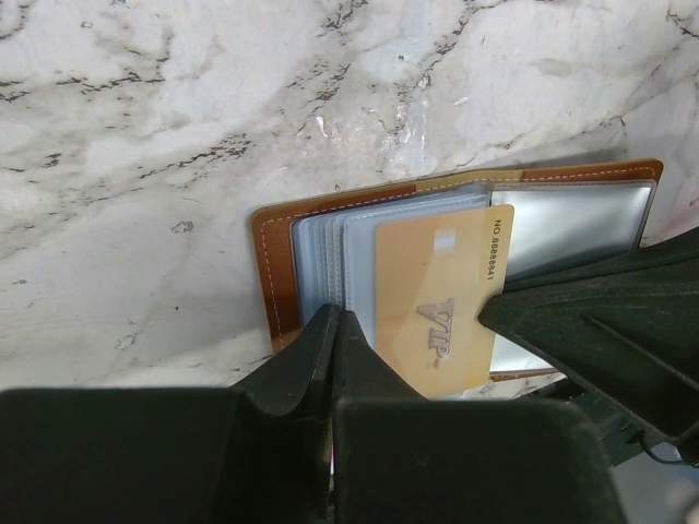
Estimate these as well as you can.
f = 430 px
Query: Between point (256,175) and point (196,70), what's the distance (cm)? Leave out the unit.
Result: 3.2
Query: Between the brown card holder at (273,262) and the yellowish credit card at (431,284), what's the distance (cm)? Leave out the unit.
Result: 5.8
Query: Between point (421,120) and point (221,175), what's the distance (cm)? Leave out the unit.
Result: 6.7
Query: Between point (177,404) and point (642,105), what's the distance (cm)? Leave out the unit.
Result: 21.3
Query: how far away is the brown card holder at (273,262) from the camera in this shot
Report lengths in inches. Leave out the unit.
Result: 5.5
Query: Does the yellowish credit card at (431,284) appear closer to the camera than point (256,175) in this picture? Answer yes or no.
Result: no
